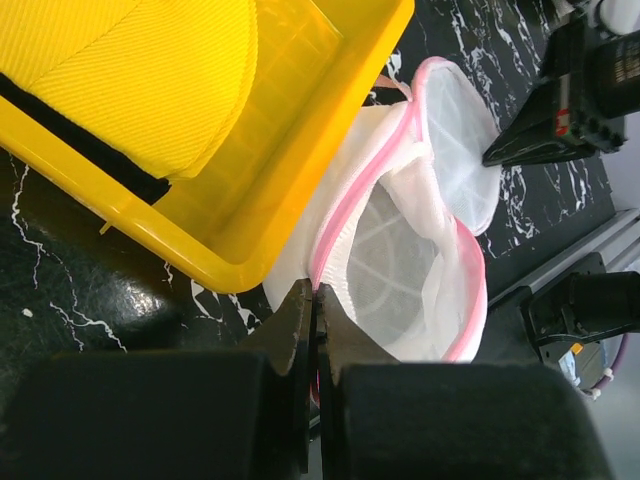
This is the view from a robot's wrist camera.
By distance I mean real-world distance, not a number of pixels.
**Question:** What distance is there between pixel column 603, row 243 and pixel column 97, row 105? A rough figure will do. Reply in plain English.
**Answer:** Just about 60 cm.

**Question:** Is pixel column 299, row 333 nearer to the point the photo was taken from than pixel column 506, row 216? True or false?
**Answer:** True

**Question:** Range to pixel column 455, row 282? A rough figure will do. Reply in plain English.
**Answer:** Maybe 22 cm.

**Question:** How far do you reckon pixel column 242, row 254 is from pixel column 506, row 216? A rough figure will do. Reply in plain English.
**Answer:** That's roughly 32 cm.

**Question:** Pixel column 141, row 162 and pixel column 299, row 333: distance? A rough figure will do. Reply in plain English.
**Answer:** Roughly 11 cm in a straight line.

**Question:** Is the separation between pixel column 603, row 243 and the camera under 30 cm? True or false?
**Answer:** False

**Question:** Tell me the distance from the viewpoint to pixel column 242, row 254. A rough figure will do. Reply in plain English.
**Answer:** I'd say 17 cm.

